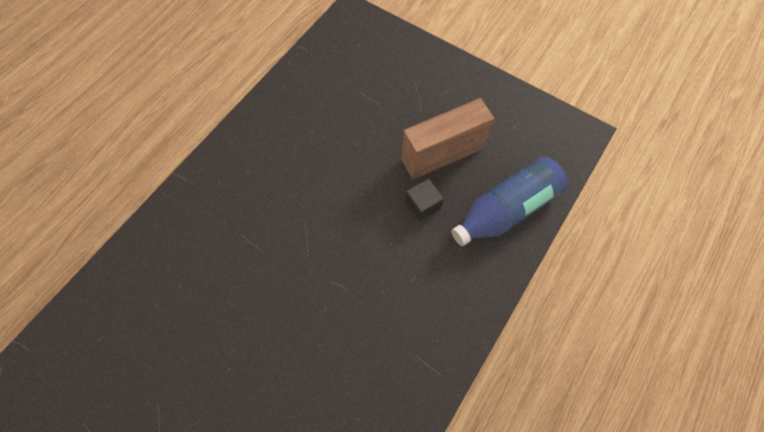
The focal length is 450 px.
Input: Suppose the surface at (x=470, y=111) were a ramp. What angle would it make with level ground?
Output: 0 degrees
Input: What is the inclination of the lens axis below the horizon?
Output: 68 degrees
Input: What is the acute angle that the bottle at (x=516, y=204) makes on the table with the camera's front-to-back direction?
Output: 57 degrees
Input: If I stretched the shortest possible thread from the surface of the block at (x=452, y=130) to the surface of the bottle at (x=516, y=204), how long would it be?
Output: 7.8 centimeters
